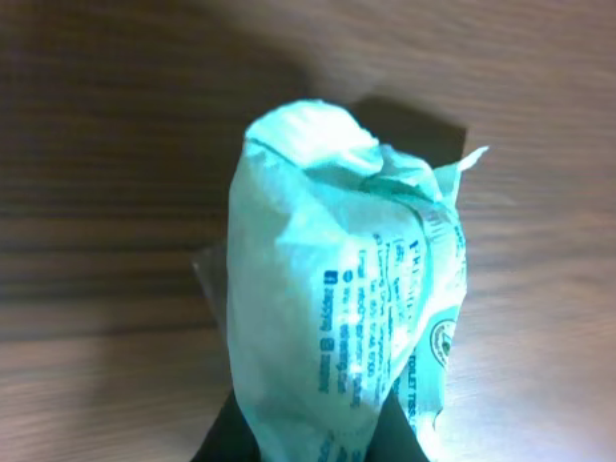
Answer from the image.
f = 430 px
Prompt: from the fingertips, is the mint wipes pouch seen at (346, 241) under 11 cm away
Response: yes

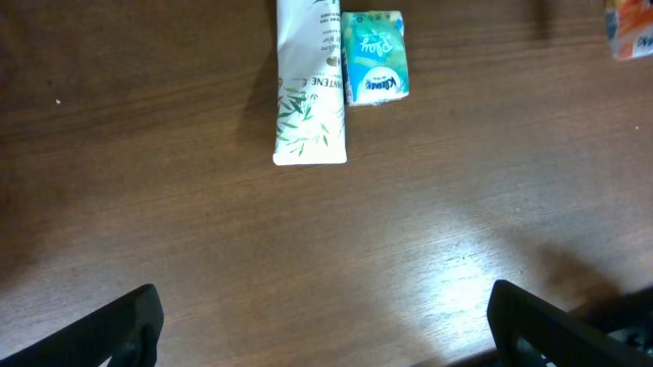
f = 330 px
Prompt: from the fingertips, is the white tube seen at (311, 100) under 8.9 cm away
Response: no

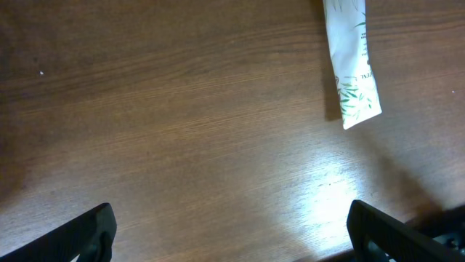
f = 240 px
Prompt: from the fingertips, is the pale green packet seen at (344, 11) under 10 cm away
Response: no

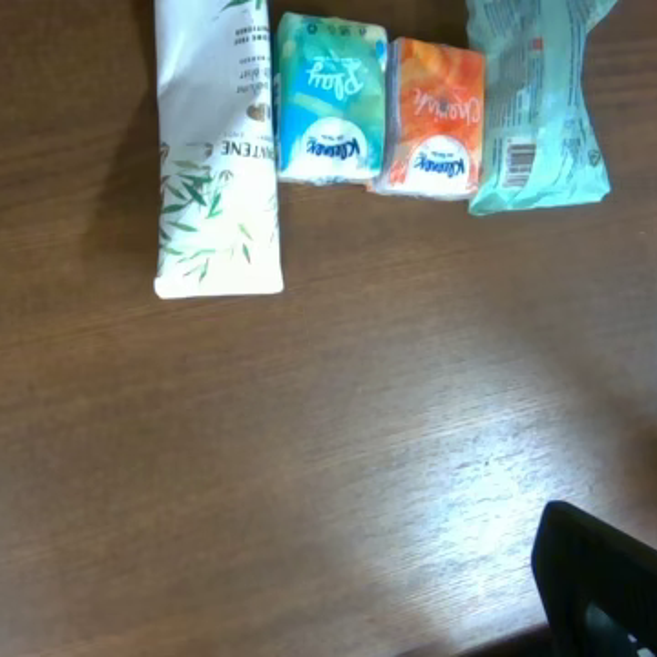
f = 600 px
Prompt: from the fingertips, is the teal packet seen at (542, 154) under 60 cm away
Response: yes

